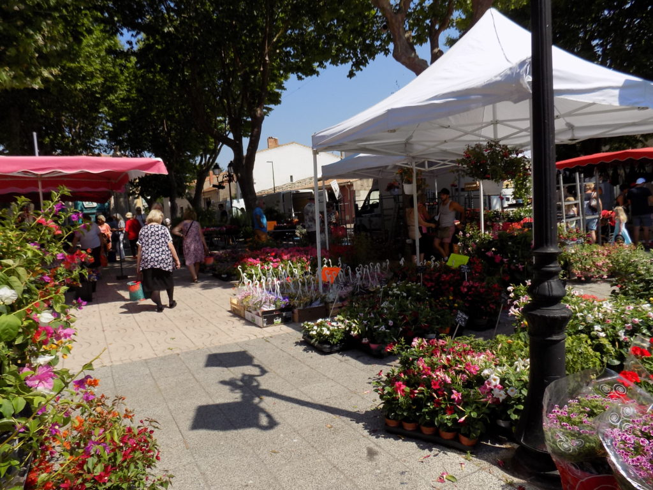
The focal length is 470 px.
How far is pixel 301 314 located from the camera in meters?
7.04

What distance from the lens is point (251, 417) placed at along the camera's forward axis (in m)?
3.96

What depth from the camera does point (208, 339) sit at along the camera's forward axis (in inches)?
254

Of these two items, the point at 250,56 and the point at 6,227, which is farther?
the point at 250,56

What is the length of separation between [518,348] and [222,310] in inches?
221

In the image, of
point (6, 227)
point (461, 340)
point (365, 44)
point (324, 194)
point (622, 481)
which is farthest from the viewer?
point (365, 44)

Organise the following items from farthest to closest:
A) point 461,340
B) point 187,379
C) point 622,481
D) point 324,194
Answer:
1. point 324,194
2. point 187,379
3. point 461,340
4. point 622,481

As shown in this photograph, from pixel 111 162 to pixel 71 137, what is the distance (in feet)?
57.5

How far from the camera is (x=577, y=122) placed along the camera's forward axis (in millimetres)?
7672

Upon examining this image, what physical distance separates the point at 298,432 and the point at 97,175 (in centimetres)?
871

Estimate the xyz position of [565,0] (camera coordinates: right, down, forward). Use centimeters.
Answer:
(883, -900, 1734)

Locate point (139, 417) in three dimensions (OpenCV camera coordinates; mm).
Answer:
(-1619, 1492, 4066)

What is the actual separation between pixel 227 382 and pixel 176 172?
25.7 metres

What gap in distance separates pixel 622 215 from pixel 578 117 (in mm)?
5438

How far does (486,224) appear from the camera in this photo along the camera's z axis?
11156mm

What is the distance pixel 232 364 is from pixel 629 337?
3.89 metres

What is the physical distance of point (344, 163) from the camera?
12.5 m

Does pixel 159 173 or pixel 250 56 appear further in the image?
pixel 250 56

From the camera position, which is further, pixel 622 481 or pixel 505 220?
pixel 505 220

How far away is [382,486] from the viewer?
2.87 meters

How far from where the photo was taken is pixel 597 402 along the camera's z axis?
2.33 metres

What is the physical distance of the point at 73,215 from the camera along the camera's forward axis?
395 centimetres

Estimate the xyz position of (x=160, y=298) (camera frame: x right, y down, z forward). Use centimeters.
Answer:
(-307, 98, 870)
